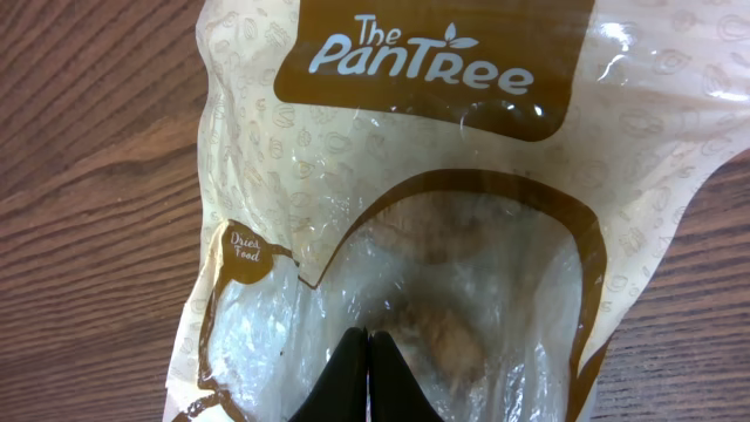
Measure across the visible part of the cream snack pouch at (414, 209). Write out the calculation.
Physical size ≈ 14.7 cm
Edges: (203, 209), (683, 211)
Size in the image = sqrt((683 - 203)^2 + (211 - 209)^2) = 480 px
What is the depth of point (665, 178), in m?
0.10
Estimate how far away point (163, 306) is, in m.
0.16
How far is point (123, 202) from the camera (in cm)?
15.4
